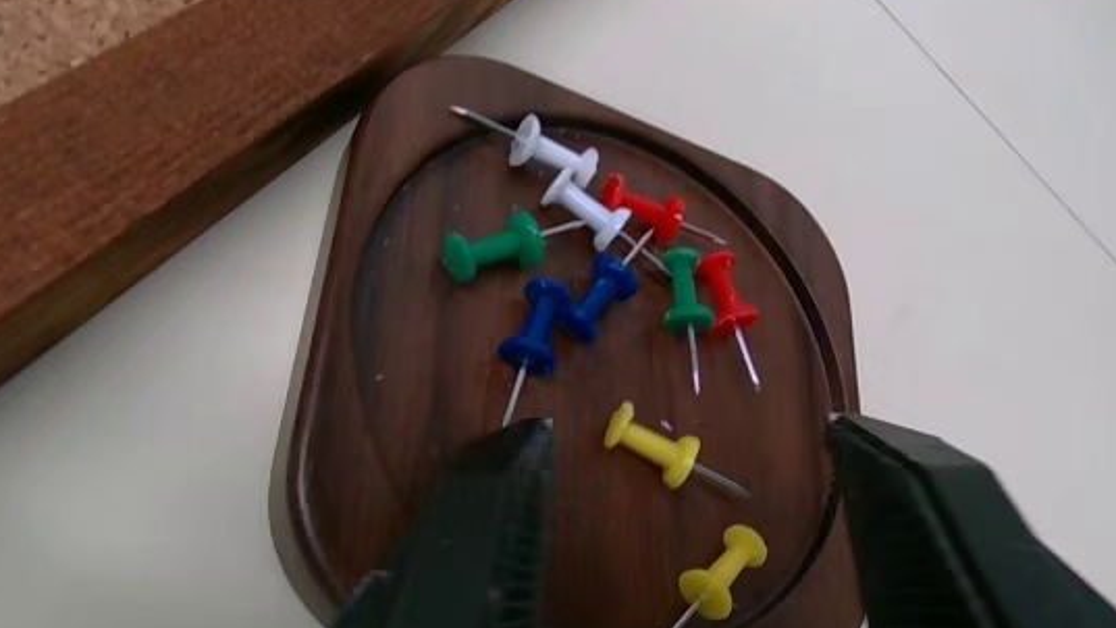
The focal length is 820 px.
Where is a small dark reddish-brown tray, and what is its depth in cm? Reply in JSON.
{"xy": [404, 379], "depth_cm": 11.4}
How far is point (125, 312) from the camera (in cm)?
10.1
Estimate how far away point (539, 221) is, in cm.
14.1
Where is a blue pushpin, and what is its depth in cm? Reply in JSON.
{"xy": [528, 350], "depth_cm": 12.5}
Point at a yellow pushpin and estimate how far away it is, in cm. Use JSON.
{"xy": [705, 587], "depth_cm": 12.4}
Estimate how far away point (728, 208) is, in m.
0.167
